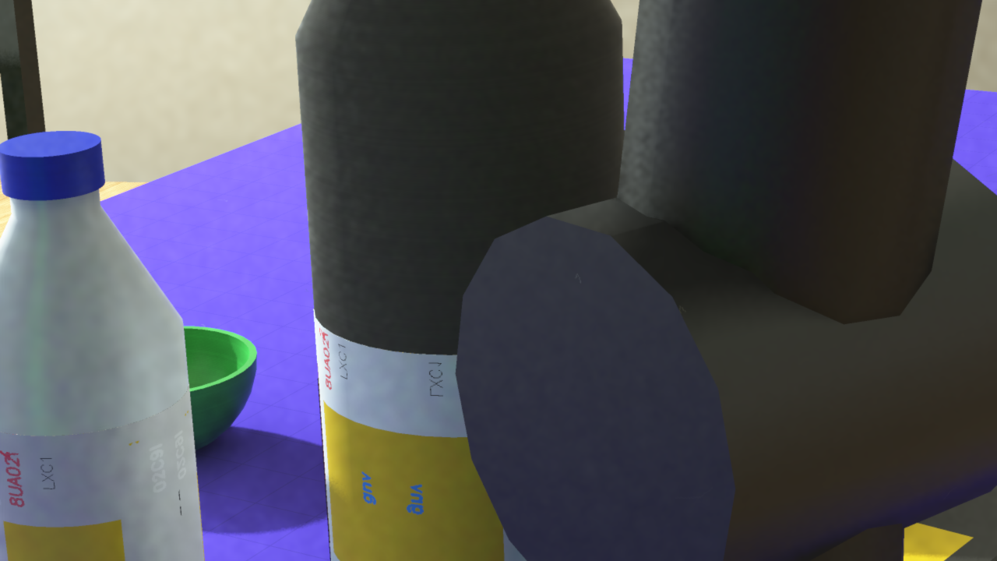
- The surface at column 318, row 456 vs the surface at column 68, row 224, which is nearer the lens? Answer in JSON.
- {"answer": "surface at column 68, row 224"}
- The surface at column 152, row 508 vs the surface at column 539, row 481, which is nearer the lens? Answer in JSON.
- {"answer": "surface at column 539, row 481"}
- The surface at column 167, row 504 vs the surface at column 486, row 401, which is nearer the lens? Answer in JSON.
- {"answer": "surface at column 486, row 401"}
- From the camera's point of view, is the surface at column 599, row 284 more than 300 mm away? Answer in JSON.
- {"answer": true}
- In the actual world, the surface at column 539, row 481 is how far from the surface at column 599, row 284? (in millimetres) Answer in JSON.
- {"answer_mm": 59}
